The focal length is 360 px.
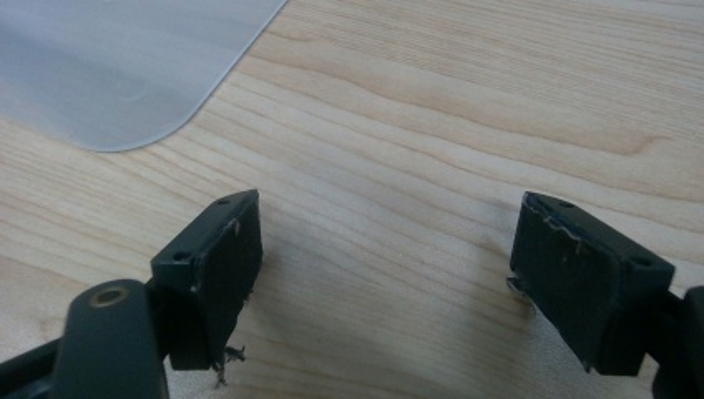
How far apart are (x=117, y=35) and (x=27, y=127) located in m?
0.062

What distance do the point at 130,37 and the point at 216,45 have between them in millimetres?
47

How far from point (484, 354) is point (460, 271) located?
2.9cm

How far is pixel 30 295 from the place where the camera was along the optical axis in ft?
0.451

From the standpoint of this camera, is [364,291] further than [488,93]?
No

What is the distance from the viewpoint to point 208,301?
2.90 inches

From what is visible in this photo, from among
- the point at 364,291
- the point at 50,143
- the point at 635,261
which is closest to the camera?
the point at 635,261

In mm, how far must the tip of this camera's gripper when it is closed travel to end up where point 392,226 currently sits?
30

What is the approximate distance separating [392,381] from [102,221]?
0.130 metres

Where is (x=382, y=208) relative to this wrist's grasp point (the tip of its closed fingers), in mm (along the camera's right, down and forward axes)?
(4, -3, 32)

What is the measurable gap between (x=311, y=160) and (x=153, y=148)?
0.233ft

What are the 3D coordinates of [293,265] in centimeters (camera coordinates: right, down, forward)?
(-2.2, 2.5, 13.7)

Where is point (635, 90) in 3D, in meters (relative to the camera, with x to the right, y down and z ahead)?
(0.129, -0.049, 0.162)

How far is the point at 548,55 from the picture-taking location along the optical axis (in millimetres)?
172

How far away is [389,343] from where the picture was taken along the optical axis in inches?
4.97

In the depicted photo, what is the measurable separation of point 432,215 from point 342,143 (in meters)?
0.048

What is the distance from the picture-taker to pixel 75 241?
145 mm

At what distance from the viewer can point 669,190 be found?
14.3 cm

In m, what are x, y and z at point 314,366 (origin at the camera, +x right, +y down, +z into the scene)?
(-0.013, 0.058, 0.125)

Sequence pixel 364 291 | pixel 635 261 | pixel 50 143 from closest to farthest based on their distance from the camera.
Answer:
pixel 635 261
pixel 364 291
pixel 50 143

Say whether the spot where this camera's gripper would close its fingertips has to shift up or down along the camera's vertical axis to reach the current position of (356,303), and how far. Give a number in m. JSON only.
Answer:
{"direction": "down", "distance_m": 0.031}

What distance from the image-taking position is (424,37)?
7.00 inches

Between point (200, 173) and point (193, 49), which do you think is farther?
point (193, 49)

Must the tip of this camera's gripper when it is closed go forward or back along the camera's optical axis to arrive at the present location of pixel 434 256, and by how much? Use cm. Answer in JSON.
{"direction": "forward", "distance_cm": 2.4}

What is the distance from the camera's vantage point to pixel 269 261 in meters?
0.138

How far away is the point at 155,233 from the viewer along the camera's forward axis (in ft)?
0.475

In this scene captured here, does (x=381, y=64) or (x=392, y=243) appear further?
(x=381, y=64)
